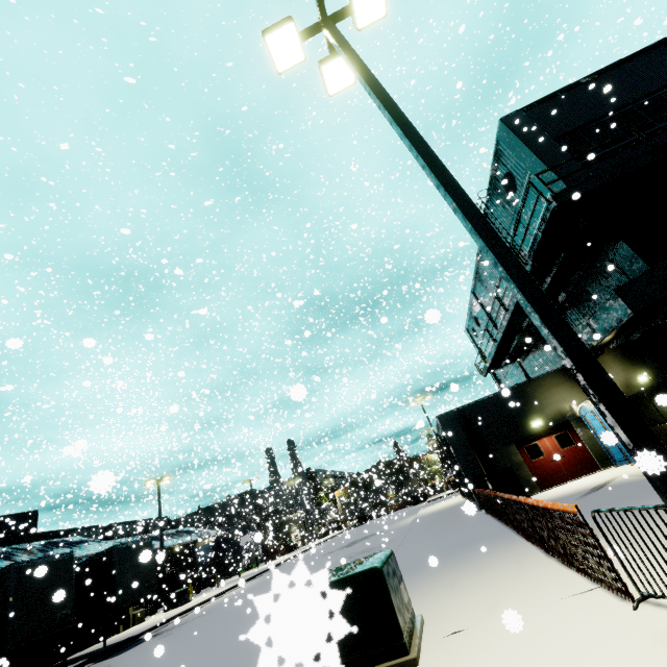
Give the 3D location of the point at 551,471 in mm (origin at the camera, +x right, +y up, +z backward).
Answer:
(10833, -6851, -16547)

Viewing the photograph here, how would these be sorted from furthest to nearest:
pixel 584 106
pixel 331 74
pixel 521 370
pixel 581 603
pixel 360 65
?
1. pixel 521 370
2. pixel 584 106
3. pixel 331 74
4. pixel 360 65
5. pixel 581 603

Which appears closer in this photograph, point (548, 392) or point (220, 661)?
point (220, 661)

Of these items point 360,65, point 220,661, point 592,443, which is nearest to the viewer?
point 360,65

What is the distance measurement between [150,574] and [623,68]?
34.6 m

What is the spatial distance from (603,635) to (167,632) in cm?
2163

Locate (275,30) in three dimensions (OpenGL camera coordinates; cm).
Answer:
(-109, 571, -629)

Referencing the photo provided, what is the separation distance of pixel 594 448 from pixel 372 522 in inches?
1773

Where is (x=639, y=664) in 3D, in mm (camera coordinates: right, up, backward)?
(2524, -2730, -2752)

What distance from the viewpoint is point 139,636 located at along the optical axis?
1831 cm

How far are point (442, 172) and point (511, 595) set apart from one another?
621cm

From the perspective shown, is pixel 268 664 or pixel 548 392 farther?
pixel 548 392

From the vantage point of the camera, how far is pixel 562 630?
367cm

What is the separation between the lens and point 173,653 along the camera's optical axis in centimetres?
1139

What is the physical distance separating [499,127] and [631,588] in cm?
1795

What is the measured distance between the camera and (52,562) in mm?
14469

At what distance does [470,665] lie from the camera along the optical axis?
11.9 ft

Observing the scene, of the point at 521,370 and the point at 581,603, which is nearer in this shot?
the point at 581,603

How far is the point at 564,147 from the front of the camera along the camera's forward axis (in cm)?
1030

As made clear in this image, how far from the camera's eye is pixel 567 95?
15.2 metres

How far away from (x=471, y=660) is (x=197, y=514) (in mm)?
60091

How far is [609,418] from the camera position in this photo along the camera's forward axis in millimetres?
2734

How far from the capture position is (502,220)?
19594mm
